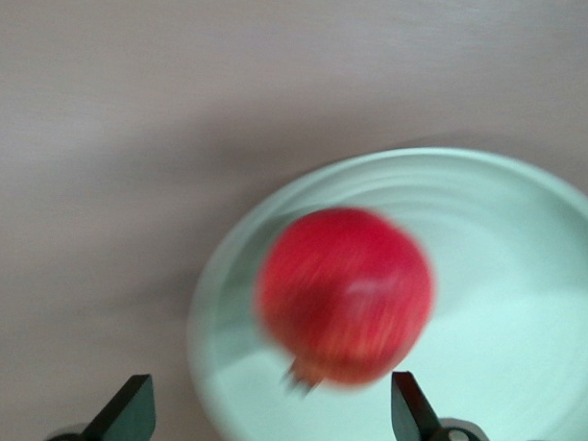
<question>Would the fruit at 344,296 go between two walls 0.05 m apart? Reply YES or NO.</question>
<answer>NO</answer>
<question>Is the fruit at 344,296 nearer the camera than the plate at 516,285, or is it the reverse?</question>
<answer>the fruit</answer>
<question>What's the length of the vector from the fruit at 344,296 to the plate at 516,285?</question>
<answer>0.110 m</answer>
